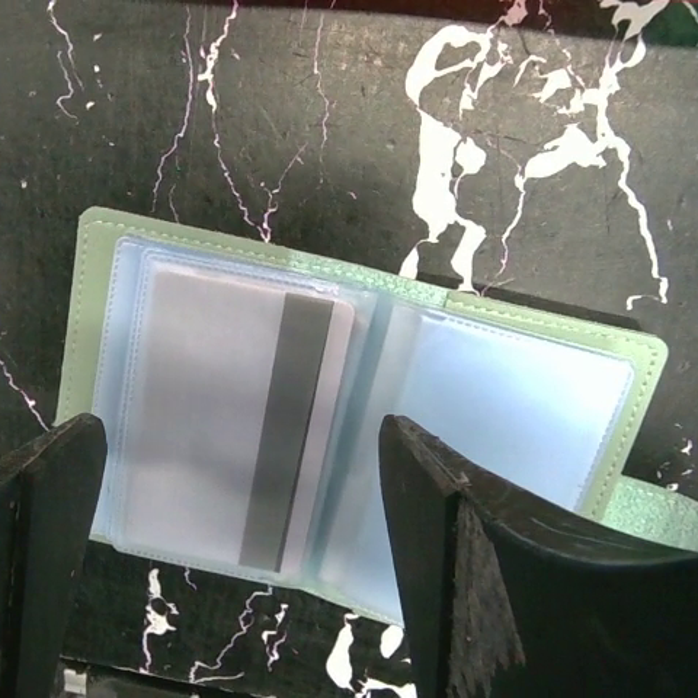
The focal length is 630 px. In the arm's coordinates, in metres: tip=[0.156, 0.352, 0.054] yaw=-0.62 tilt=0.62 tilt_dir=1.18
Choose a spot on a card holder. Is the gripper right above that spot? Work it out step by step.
Card holder: at (249, 352)
Where the gripper would land: (258, 390)
Offset right in the picture: about -0.003 m
Offset up in the picture: about 0.010 m
Picture right, in the arm's axes = (cos(yaw), sin(yaw)) = (cos(-0.62), sin(-0.62)) = (0.814, -0.581)
Picture up, in the arm's axes = (-sin(yaw), cos(yaw)) = (0.581, 0.814)
Move = offset right * picture right + offset up * picture up = -0.003 * (0.814, -0.581) + 0.010 * (0.581, 0.814) = (0.003, 0.010) m
Goal = tip + move = (0.156, 0.352) + (0.003, 0.010) = (0.159, 0.362) m
Distance to move = sqrt(0.003^2 + 0.010^2) = 0.010 m
Lined up (within 0.02 m)? 0.010 < 0.02, so yes
